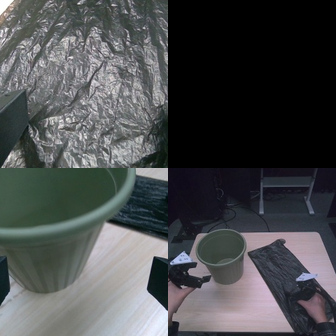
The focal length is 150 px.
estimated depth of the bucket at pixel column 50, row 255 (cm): 14.8
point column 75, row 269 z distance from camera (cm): 22.3
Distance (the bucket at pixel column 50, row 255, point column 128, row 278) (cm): 20.6
